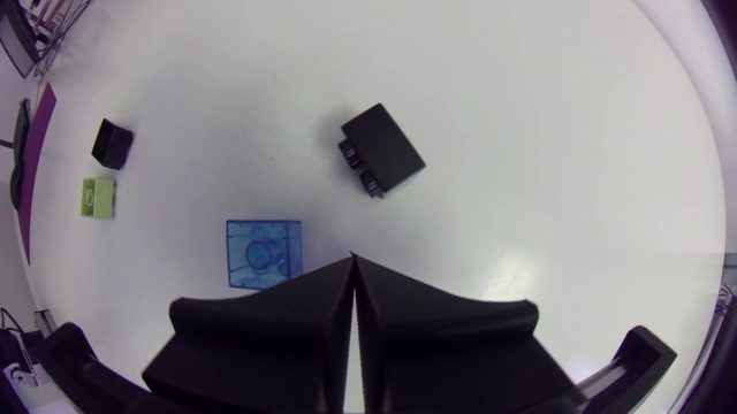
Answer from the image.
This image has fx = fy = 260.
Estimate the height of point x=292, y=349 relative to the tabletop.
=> It's 7.8 cm up.
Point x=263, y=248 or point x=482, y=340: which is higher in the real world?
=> Point x=482, y=340 is higher.
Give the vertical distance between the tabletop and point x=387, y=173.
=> Its height is 3.1 cm.
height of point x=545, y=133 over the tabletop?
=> Its height is 0.0 cm.
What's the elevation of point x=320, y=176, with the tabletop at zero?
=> Its height is 0.0 cm.
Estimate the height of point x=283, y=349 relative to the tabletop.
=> Its height is 7.8 cm.
